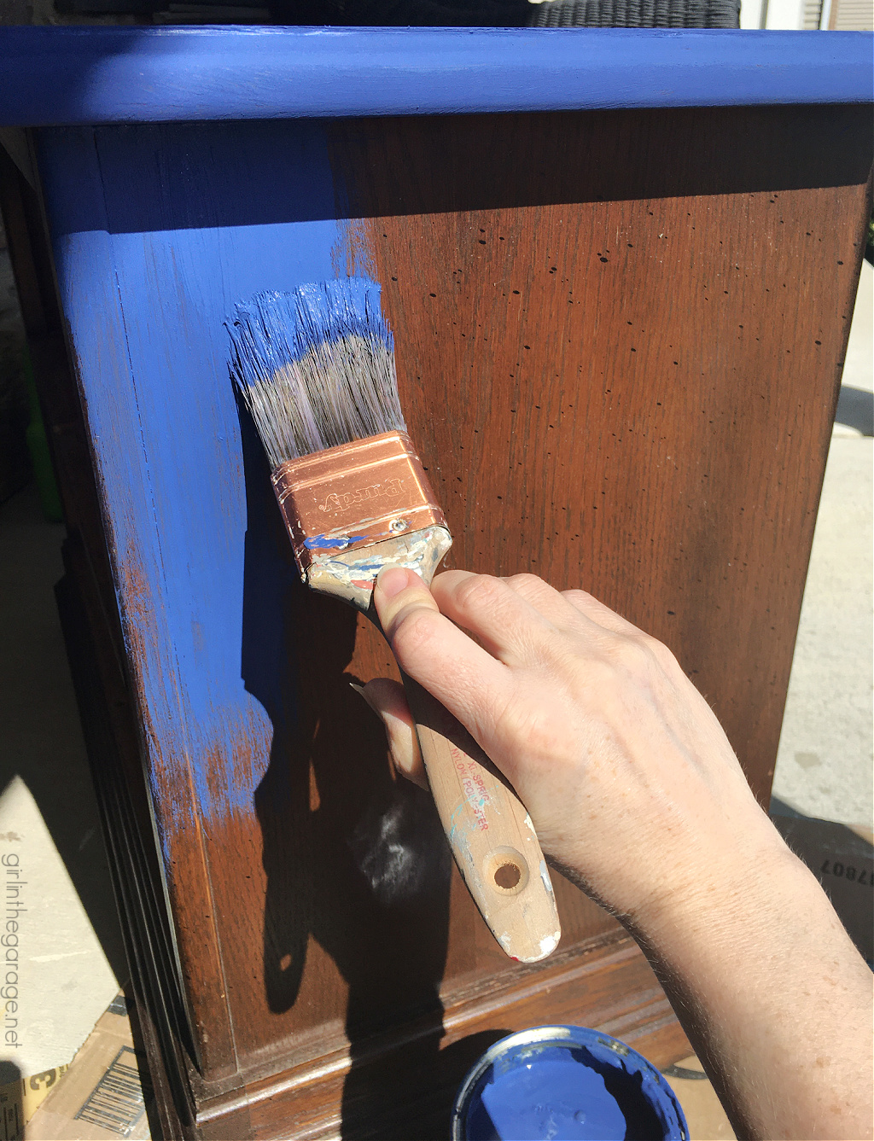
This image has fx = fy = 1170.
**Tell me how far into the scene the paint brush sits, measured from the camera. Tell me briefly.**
Depth: 350 mm.

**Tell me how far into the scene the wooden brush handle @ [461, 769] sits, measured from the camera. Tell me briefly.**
Depth: 337 mm.

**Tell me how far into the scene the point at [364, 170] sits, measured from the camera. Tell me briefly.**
Depth: 368 mm.

